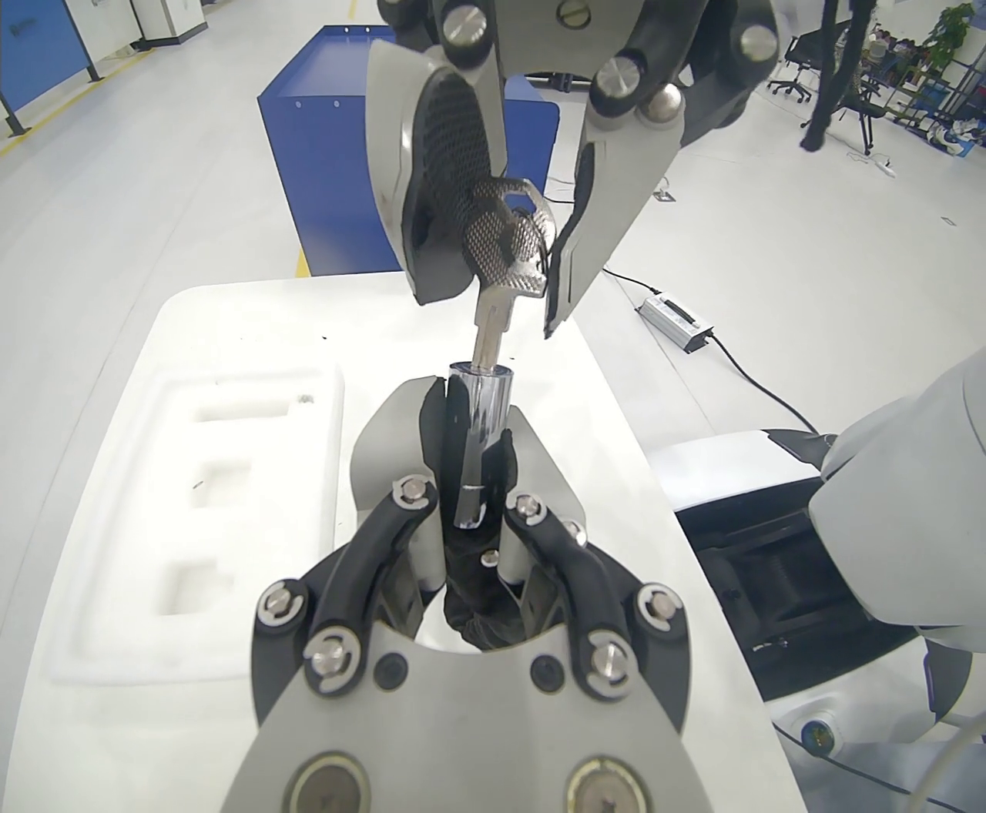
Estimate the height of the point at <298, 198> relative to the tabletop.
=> 90mm.
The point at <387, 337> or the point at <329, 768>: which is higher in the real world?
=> The point at <329, 768>.
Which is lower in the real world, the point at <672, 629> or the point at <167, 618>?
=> The point at <167, 618>.
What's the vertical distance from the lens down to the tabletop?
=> 353mm.
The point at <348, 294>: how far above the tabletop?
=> 0mm.
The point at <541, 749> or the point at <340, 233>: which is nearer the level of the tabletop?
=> The point at <340, 233>.
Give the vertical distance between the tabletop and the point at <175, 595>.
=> 28mm.
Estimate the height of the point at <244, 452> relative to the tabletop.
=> 28mm.
